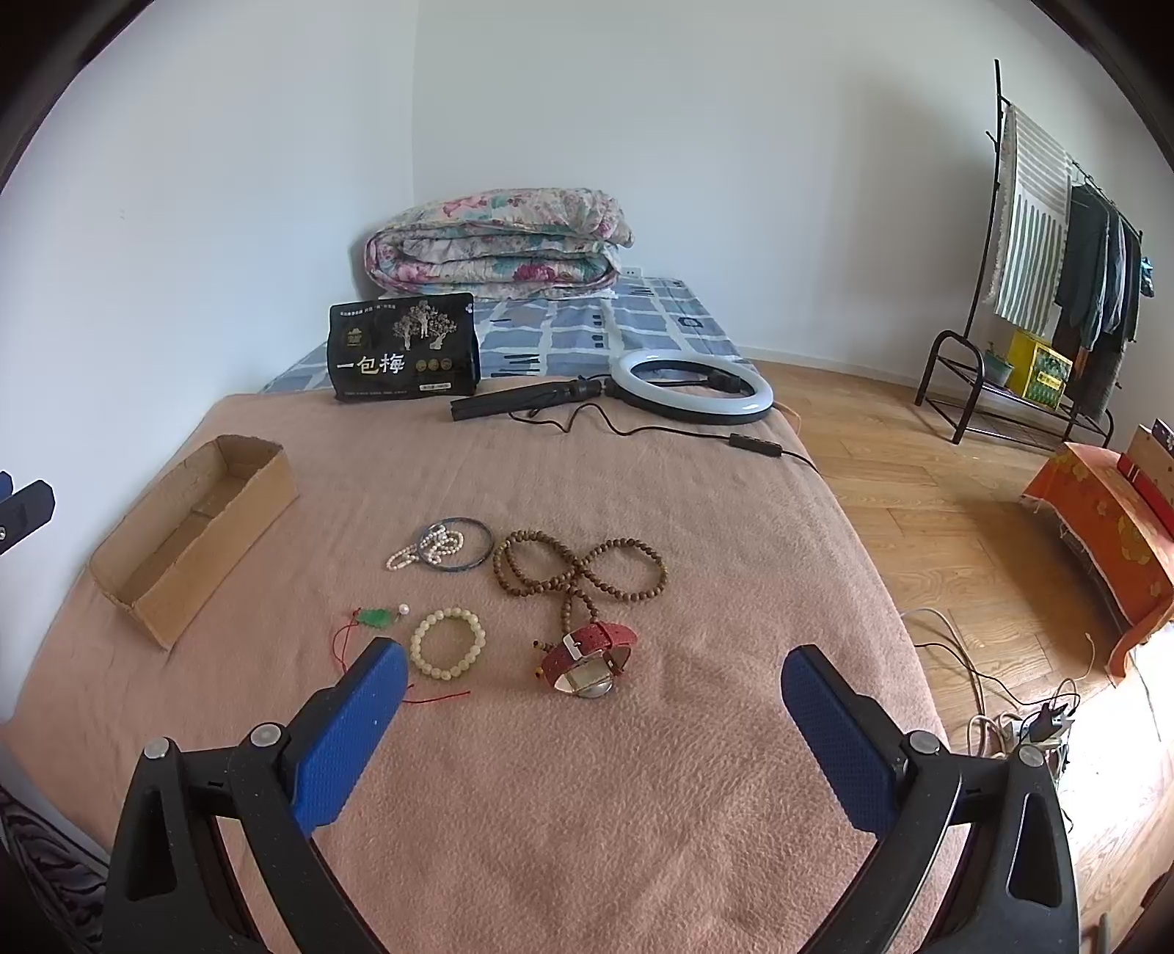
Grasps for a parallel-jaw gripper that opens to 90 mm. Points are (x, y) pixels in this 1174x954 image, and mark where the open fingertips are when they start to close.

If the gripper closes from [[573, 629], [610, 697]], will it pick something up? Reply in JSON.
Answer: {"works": true}

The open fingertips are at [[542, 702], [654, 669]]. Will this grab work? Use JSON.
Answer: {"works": false, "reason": "slips"}

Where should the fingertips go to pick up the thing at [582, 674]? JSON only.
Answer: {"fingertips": [[533, 679], [643, 647]]}

